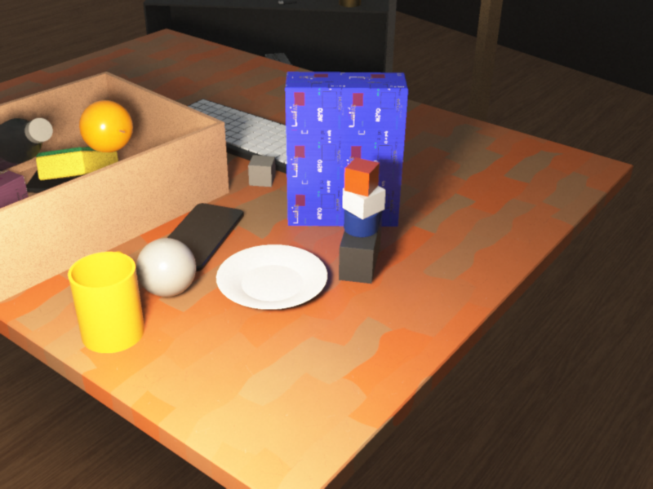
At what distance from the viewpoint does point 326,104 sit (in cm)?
103.6

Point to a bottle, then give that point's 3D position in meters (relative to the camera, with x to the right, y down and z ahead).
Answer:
(22,140), at (-0.398, -0.136, 1.019)

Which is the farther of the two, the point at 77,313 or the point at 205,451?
the point at 77,313

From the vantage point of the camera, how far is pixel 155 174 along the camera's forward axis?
3.589 feet

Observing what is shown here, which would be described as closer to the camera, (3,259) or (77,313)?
(77,313)

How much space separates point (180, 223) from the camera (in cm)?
112.7

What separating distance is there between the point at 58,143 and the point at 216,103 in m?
0.31

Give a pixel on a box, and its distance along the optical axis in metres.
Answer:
[339,135], 1.061 metres

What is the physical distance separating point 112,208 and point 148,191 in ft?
0.20

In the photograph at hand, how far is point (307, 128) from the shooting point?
3.462ft

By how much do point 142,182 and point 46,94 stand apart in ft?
0.97

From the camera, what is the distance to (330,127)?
1.05 metres

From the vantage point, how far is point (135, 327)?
90.9 centimetres

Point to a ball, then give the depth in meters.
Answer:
[166, 267], 0.948 meters

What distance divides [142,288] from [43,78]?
0.81m

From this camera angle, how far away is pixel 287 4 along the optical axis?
2.21 m

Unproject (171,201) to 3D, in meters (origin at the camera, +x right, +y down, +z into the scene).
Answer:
(-0.227, -0.063, 1.136)

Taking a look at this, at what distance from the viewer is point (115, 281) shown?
3.065ft

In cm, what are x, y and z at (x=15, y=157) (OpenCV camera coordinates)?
(-42.3, -11.8, 105.8)

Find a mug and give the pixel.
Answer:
(107,306)

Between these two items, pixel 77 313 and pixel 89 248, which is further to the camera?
pixel 89 248
